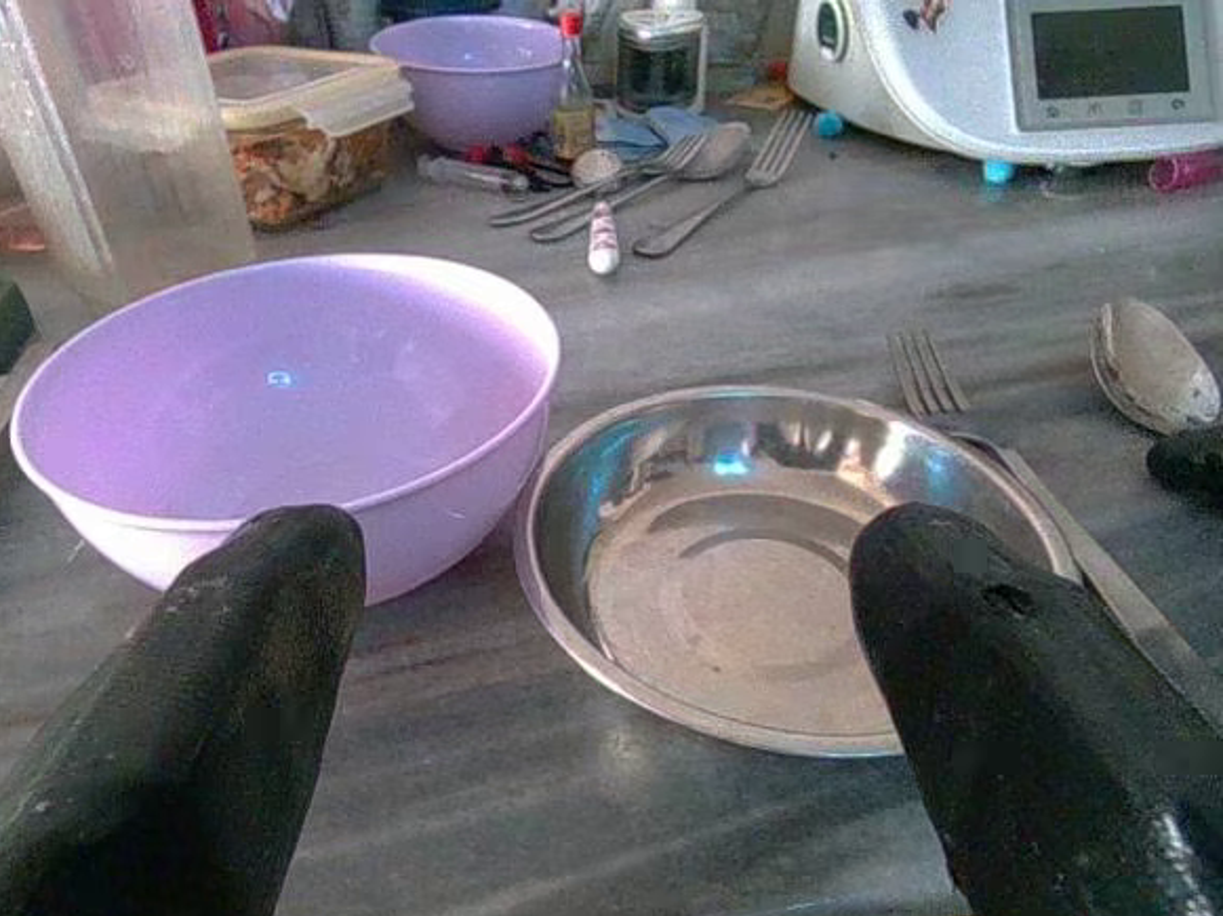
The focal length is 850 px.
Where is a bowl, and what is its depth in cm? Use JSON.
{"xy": [377, 388], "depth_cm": 27.5}
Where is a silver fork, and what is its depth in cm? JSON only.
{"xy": [782, 146], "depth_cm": 55.7}
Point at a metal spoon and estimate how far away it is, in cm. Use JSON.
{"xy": [1154, 377], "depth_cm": 31.9}
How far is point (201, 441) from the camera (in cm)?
25.4
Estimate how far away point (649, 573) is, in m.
0.237
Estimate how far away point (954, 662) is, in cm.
7.7
